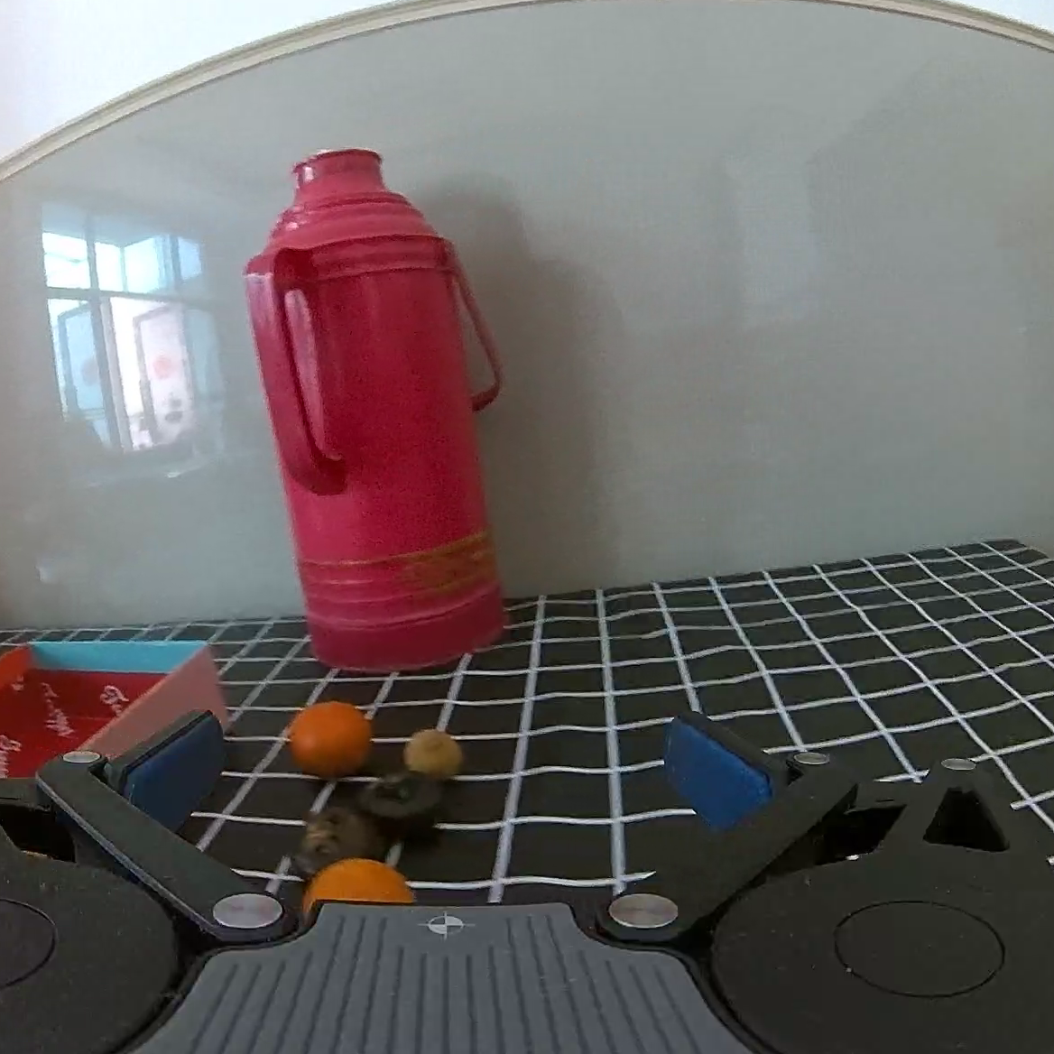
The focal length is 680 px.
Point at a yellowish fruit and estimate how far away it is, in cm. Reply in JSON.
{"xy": [432, 752], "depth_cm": 31.1}
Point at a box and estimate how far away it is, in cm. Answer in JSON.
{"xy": [23, 707], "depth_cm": 40.5}
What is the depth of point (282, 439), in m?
0.395
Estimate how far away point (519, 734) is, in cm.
35.1
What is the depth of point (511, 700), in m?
0.388
